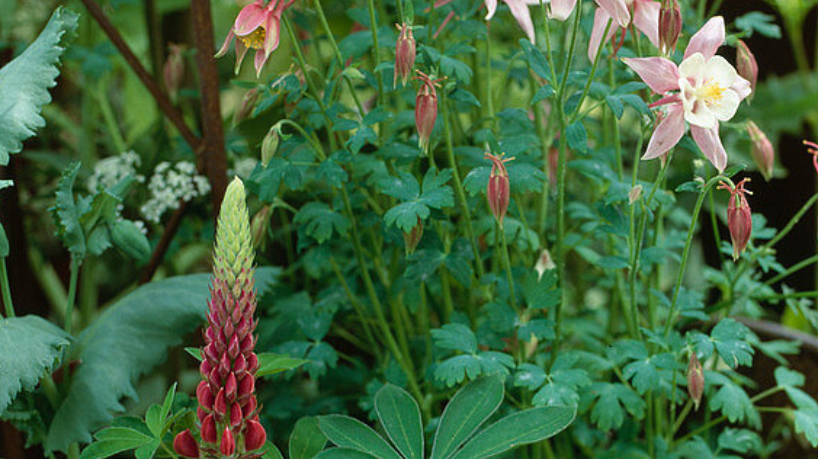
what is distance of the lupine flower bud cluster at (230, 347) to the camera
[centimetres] approx. 83.6 centimetres
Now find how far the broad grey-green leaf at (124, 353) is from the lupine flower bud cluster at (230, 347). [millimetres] approx. 149 millimetres
